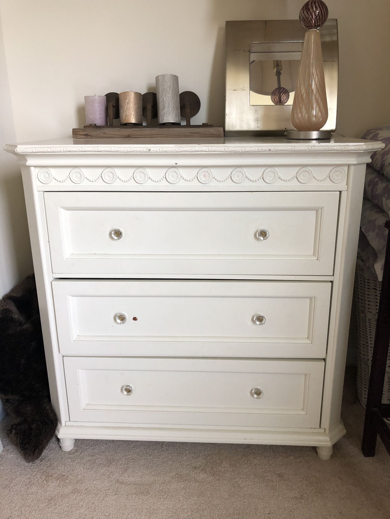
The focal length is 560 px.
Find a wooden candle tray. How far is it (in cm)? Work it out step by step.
Position in the image: (148, 132)
Edge pixels: (71, 133), (222, 130)
Size in pixels = √((222 − 71)² + (133 − 130)²) = 151 px
True size ≈ 44.3 cm
Distance from the camera = focal length × true size ÷ size in pixels = 560 × 44.3 ÷ 151 = 164.3 cm
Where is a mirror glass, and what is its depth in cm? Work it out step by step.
Position in the image: (273, 72)
Edge pixels: (265, 105), (281, 41)
Size in pixels = √((281 − 265)² + (105 − 41)²) = 66 px
True size ≈ 19.8 cm
Distance from the camera = focal length × true size ÷ size in pixels = 560 × 19.8 ÷ 66 = 168.0 cm
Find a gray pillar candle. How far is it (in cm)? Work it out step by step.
Position in the image: (168, 99)
Edge pixels: (166, 73), (171, 123)
Size in pixels = √((171 − 166)² + (123 − 73)²) = 50 px
True size ≈ 15.1 cm
Distance from the camera = focal length × true size ÷ size in pixels = 560 × 15.1 ÷ 50 = 169.1 cm
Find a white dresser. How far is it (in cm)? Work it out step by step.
Position in the image: (197, 286)
Edge pixels: (33, 242), (348, 325)
Size in pixels = √((348 − 33)² + (325 − 242)²) = 326 px
True size ≈ 85.5 cm
Distance from the camera = focal length × true size ÷ size in pixels = 560 × 85.5 ÷ 326 = 146.9 cm
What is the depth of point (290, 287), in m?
1.464
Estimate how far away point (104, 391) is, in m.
1.578
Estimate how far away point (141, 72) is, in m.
1.781
